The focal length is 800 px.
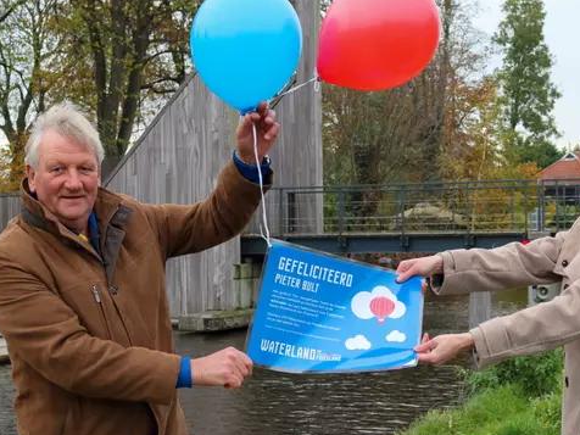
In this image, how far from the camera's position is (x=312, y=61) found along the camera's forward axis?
65.4 ft

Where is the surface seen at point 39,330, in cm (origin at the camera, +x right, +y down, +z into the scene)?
(-74, 34, 245)

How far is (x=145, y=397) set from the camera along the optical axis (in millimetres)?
2481

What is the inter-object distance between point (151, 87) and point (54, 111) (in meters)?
23.7

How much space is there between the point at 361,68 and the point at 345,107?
23865 mm

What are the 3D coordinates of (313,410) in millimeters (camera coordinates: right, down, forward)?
(324, 2612, 10903)

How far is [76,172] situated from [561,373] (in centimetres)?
696

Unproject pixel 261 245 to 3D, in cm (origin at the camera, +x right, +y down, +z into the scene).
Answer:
(-70, 69, 1990)

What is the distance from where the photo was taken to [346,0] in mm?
3604

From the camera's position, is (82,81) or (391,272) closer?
(391,272)

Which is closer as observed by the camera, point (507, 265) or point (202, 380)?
point (202, 380)

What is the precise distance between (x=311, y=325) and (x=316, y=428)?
7.22m

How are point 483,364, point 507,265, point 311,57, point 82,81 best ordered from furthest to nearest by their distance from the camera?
1. point 82,81
2. point 311,57
3. point 507,265
4. point 483,364

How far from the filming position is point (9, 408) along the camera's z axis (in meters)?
11.5

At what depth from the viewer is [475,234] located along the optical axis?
17107 millimetres

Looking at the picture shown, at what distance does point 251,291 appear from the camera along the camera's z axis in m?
19.9

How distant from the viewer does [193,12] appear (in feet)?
73.5

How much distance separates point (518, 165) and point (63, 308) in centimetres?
3280

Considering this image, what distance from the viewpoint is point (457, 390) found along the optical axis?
11.6m

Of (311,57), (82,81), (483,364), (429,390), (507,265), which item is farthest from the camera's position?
(82,81)

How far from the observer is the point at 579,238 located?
2798 mm

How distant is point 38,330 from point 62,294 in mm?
149

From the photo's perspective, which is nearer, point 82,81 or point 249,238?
point 249,238
